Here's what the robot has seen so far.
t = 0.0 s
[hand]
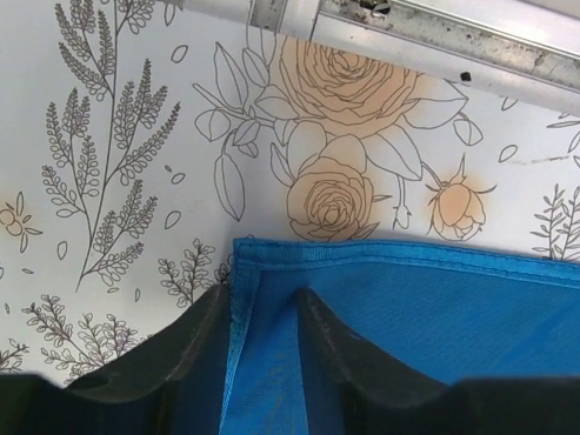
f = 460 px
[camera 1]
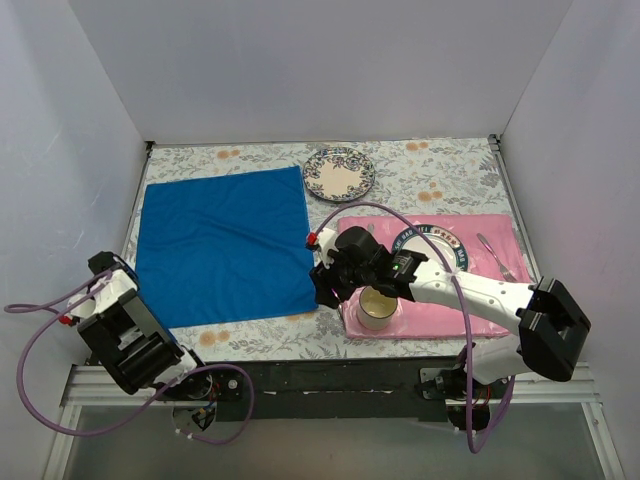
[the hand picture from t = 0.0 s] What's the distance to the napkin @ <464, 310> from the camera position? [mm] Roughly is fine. 151 mm
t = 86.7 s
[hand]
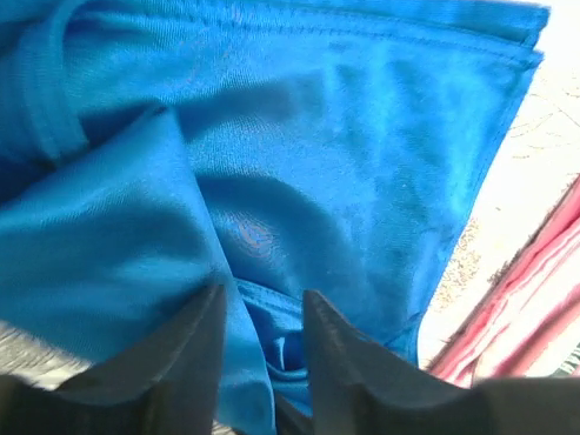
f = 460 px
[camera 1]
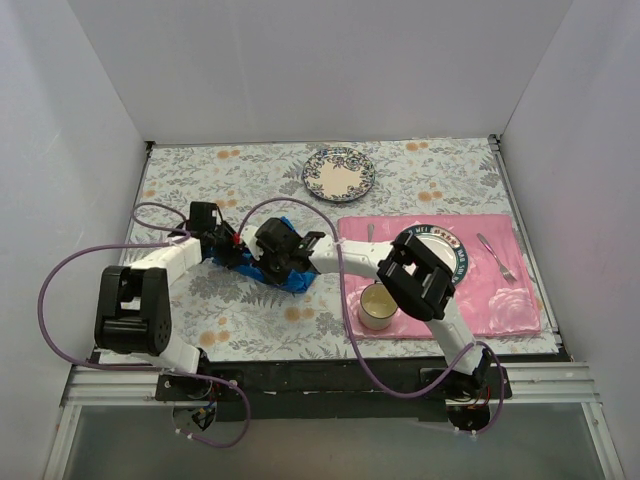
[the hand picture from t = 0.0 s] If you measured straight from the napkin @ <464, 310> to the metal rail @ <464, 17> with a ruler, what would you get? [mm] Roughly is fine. 91 mm
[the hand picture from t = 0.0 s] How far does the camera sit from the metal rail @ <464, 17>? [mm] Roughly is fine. 144 mm
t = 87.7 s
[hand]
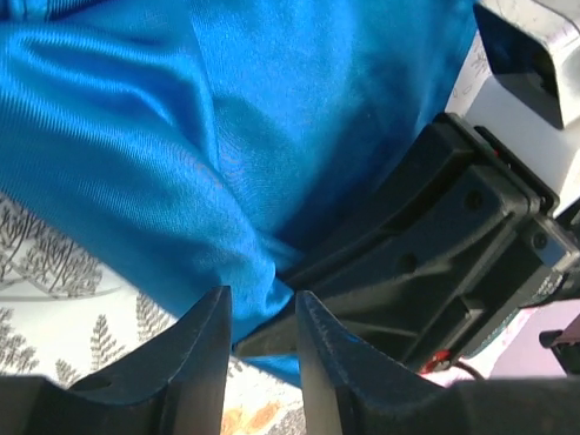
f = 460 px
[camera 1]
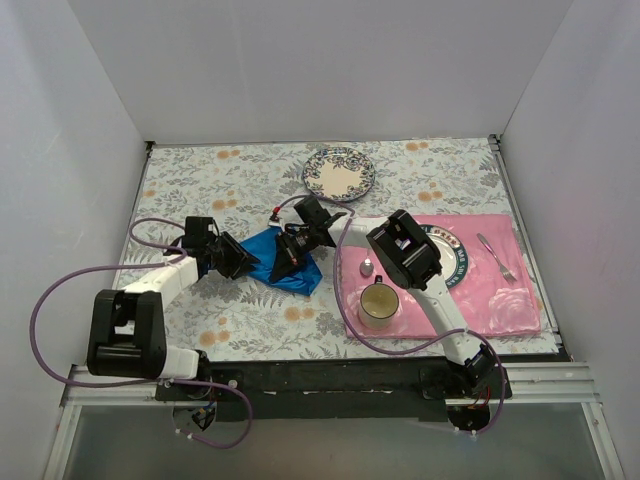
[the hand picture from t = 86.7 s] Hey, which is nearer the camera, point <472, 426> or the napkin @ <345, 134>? Point <472, 426>
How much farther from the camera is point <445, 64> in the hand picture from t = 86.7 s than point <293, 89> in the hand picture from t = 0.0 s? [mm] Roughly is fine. 48 mm
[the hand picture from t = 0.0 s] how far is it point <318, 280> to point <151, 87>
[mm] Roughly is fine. 74 mm
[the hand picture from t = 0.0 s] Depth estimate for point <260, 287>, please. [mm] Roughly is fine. 142 mm
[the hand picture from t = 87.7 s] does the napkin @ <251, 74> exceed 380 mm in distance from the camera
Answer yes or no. No
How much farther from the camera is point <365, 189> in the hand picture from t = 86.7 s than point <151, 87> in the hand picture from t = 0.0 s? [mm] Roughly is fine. 62 mm
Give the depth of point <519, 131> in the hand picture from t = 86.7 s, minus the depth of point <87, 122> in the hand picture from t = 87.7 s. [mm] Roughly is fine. 135 mm
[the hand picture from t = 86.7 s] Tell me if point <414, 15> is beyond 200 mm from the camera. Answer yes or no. No
